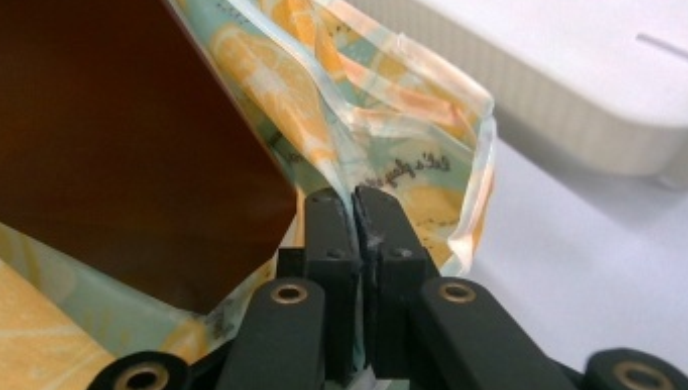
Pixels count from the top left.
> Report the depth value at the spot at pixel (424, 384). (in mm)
Approximately 72 millimeters.
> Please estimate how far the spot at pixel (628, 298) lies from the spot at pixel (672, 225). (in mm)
About 34 millimeters apart.
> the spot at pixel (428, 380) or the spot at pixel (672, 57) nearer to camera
The spot at pixel (428, 380).
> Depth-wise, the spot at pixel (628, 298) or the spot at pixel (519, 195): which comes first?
The spot at pixel (628, 298) is nearer the lens.
